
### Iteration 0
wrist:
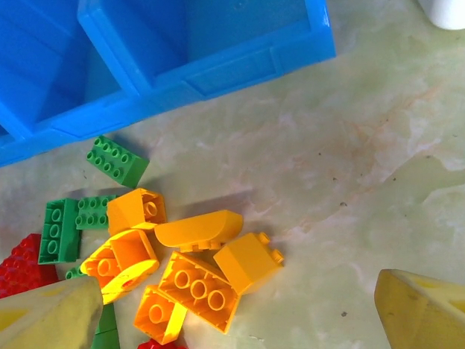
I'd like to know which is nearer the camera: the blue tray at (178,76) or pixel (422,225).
pixel (422,225)
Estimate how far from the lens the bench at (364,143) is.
20.9 centimetres
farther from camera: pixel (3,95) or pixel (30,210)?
pixel (30,210)
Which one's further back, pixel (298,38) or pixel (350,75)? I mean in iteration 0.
pixel (350,75)

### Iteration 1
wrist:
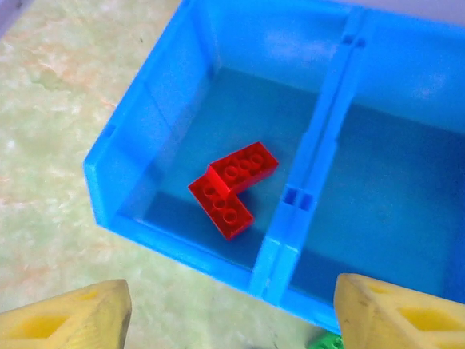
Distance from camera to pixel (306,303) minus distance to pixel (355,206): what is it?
-7.2 centimetres
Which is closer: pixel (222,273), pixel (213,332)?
pixel (222,273)
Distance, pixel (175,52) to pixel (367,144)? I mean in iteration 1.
21.0 centimetres

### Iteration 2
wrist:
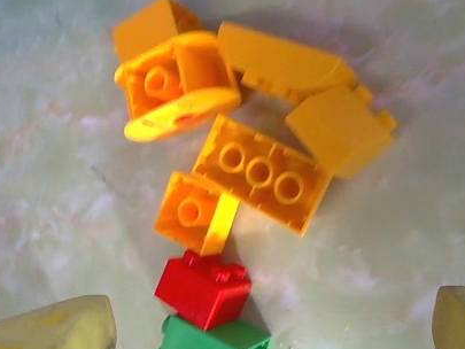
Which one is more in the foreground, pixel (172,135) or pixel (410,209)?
pixel (410,209)
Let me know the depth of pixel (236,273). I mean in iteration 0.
19.1 centimetres
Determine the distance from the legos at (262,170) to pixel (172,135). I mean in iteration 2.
7.1 centimetres

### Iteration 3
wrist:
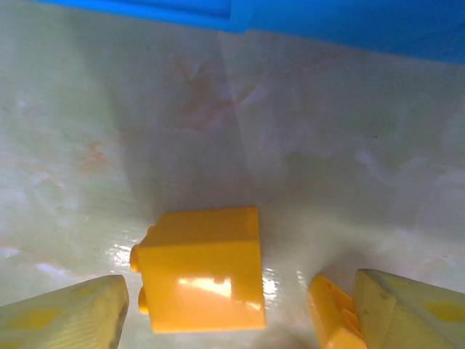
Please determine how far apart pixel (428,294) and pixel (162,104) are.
10.3 centimetres
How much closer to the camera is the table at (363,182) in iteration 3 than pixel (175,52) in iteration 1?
15.9 centimetres
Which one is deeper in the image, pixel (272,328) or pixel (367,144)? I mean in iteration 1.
pixel (367,144)
